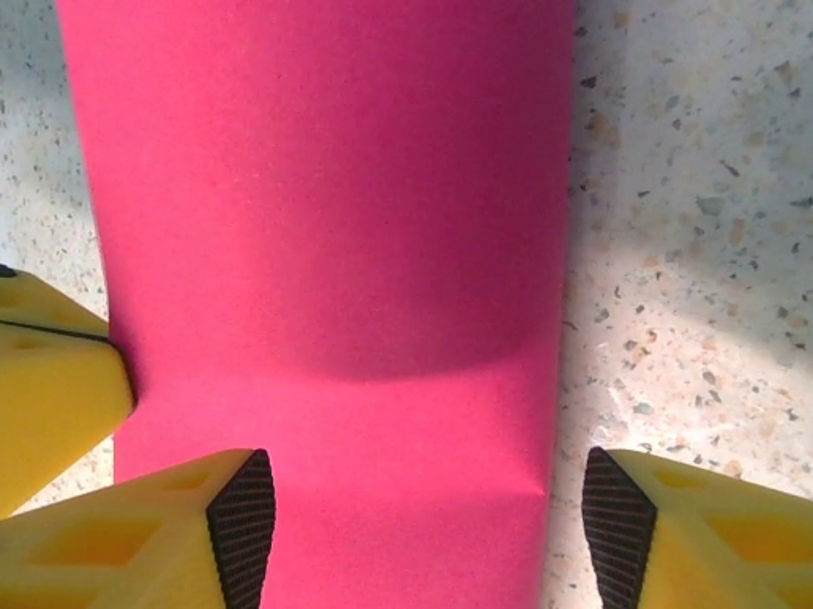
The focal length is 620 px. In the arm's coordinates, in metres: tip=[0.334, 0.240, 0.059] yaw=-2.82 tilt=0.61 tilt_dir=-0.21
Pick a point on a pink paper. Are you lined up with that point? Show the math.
Pink paper: at (319, 54)
Where the gripper would land if lowered straight down: (511, 405)
Gap right in the image ≈ -0.022 m
Gap up in the image ≈ 0.064 m
Image right, in the arm's axes = (cos(yaw), sin(yaw)) = (cos(-2.82), sin(-2.82)) = (-0.949, -0.316)
Image up, in the arm's axes = (-sin(yaw), cos(yaw)) = (0.316, -0.949)
Move = gap right × image right + gap up × image up = -0.022 × (-0.949, -0.316) + 0.064 × (0.316, -0.949) = (0.041, -0.054) m
Target = tip + move = (0.334, 0.240) + (0.041, -0.054) = (0.375, 0.186) m
Distance to move = √(0.041² + (-0.054)²) = 0.068 m
Lined up (within 0.02 m)? 0.068 ≥ 0.02, so no
